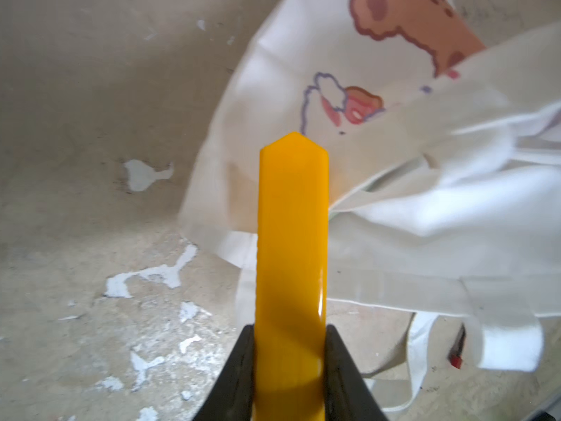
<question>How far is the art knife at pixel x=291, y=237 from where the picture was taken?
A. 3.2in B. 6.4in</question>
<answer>A</answer>
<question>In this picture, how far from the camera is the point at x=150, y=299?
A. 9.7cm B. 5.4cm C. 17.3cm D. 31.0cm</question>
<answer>C</answer>
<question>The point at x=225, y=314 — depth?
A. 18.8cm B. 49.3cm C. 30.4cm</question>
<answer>A</answer>
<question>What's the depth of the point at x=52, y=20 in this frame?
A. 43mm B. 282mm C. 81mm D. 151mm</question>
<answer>D</answer>
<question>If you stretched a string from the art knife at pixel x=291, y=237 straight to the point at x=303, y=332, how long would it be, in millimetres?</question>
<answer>29mm</answer>
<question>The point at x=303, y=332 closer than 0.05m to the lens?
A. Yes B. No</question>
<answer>B</answer>
